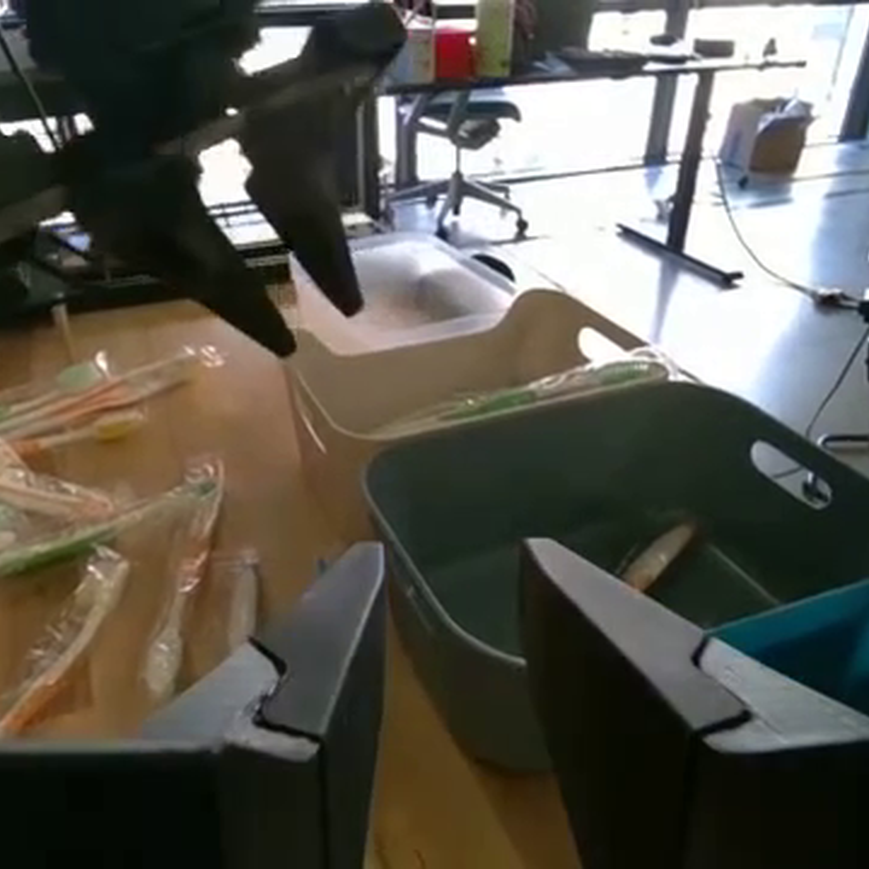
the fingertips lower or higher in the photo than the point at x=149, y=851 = higher
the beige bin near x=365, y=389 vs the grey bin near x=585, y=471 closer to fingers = grey bin
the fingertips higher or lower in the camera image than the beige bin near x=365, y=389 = lower
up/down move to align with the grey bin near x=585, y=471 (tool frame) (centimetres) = 10.7 down
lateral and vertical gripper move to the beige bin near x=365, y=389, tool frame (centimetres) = 2.7 left, 9.3 down
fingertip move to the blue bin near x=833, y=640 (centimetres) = 16.6 right, 13.0 down, 16.6 forward
